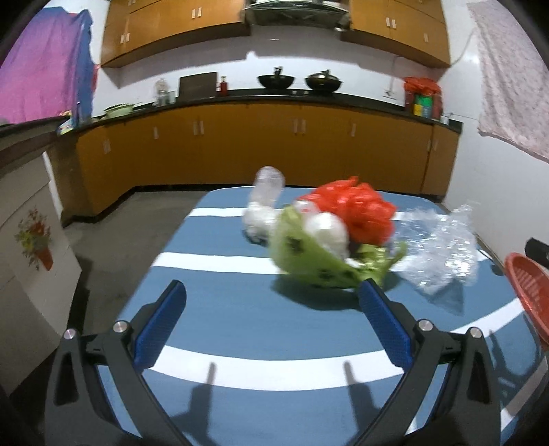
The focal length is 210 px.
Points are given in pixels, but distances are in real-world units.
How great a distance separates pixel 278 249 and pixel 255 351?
97 mm

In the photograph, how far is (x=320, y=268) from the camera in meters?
0.18

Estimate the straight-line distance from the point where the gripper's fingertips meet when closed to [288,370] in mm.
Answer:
85

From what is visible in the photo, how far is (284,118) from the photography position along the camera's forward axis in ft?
4.60

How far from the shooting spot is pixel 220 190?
45.4cm

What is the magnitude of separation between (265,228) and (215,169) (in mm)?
1487

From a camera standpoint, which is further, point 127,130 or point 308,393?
point 127,130

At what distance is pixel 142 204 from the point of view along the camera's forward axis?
5.084 ft

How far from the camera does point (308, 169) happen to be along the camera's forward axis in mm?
1592

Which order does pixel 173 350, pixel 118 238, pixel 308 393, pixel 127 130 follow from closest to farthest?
pixel 308 393
pixel 173 350
pixel 118 238
pixel 127 130

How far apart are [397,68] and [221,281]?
8.249 feet

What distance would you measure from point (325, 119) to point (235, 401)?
160.7 centimetres

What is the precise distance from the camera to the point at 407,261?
0.23 meters

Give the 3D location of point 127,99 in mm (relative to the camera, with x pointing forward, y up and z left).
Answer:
(1736, 1496, 1758)

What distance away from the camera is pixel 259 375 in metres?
0.14

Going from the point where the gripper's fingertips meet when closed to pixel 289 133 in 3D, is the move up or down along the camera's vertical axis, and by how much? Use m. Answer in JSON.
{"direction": "up", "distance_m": 0.700}

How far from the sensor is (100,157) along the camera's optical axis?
121.3 centimetres

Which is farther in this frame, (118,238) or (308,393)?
(118,238)

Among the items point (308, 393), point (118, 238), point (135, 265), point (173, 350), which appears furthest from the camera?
point (118, 238)

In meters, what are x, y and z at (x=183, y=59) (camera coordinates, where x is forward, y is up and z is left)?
(1.562, 1.732, 0.952)

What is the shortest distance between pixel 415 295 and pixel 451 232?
8.8 centimetres

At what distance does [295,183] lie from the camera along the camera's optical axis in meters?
1.66

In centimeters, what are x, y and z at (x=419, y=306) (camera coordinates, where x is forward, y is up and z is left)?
(18.2, -9.2, -16.3)

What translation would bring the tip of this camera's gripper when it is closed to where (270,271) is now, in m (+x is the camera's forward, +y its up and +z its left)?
(0.110, -0.020, 0.003)

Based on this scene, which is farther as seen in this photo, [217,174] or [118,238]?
[217,174]

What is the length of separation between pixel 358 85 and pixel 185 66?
1794mm

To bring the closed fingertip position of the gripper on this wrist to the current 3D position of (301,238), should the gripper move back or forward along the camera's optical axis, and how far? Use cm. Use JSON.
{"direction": "forward", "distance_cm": 4.9}
